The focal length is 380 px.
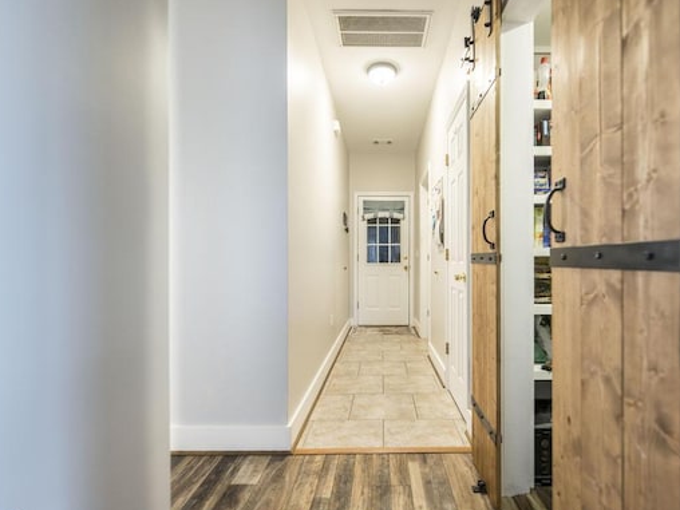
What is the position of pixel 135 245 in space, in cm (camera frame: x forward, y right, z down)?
(98, -50, -2)

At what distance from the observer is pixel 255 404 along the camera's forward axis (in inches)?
83.9

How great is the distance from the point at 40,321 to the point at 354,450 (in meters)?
1.75

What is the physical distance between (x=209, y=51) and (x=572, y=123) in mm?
1981

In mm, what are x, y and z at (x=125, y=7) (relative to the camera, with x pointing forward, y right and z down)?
(940, -503, -585)

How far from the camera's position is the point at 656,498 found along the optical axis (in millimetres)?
658

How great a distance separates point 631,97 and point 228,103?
1.97m

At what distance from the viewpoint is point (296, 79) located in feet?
7.86

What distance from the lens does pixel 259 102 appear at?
217 cm

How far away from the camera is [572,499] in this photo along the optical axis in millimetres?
979

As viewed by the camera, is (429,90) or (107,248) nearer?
(107,248)

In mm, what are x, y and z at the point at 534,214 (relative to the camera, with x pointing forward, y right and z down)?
(1768, 950, -195)

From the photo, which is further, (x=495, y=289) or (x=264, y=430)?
(x=264, y=430)

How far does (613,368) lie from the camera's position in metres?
0.80

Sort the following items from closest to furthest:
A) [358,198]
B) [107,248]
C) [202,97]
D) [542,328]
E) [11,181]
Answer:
[11,181] → [107,248] → [542,328] → [202,97] → [358,198]

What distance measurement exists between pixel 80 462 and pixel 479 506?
4.84 ft

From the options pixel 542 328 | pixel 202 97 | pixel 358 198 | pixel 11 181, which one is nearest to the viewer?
pixel 11 181

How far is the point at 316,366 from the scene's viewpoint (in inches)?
118

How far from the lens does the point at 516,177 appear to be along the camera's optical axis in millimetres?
1639

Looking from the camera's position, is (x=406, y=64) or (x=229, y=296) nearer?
(x=229, y=296)

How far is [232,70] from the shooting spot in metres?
2.18

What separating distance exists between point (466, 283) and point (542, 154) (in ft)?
2.96

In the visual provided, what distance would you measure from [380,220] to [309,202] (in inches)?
136
